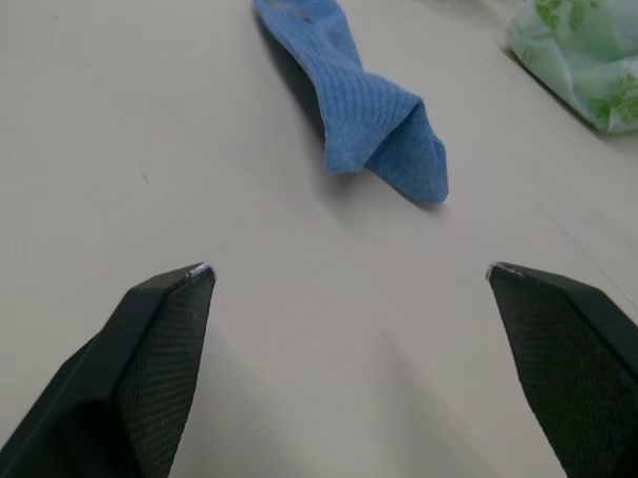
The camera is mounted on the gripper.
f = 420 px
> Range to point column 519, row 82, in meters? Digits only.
0.390
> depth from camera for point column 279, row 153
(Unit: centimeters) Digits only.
18.5
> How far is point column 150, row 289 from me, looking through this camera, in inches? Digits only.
2.9
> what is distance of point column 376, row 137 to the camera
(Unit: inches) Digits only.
7.1
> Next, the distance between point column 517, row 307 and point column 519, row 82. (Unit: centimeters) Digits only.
37.3
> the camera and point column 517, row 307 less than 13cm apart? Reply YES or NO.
YES
